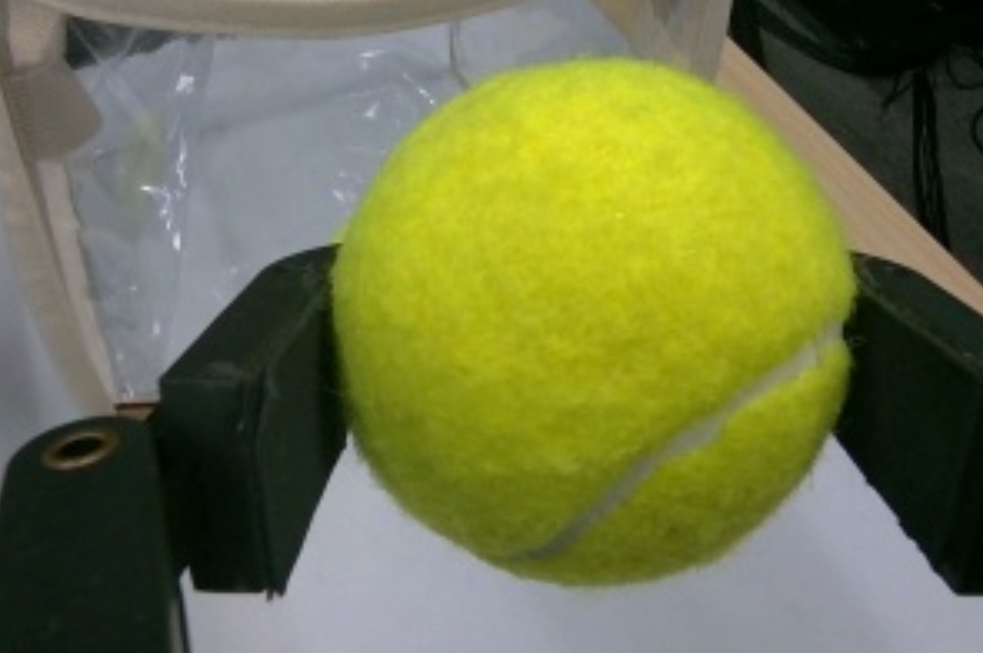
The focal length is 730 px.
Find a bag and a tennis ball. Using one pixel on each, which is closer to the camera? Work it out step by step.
Bag: at (241, 8), depth ≈ 15.1 cm
Tennis ball: at (594, 284), depth ≈ 7.1 cm
Depths: 7.1 < 15.1
Answer: tennis ball
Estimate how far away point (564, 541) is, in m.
0.077
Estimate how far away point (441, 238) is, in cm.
7.6
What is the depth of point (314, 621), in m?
0.273
